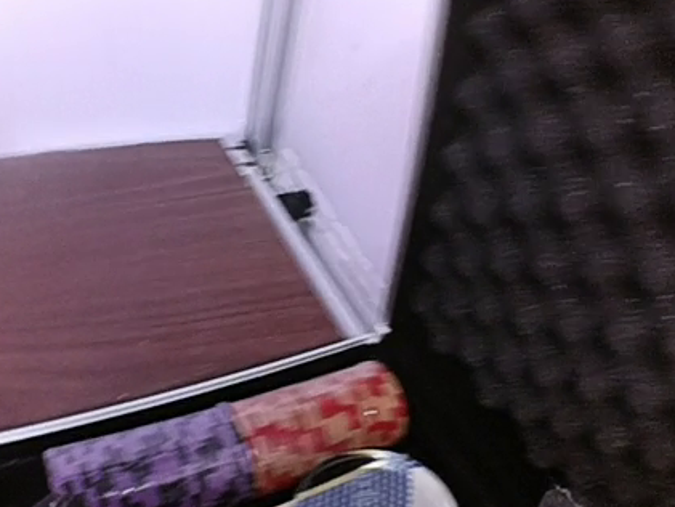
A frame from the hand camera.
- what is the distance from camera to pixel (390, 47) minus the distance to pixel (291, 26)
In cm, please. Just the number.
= -10.0
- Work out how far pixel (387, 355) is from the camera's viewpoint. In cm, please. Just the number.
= 24.0
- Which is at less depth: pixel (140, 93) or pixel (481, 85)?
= pixel (481, 85)
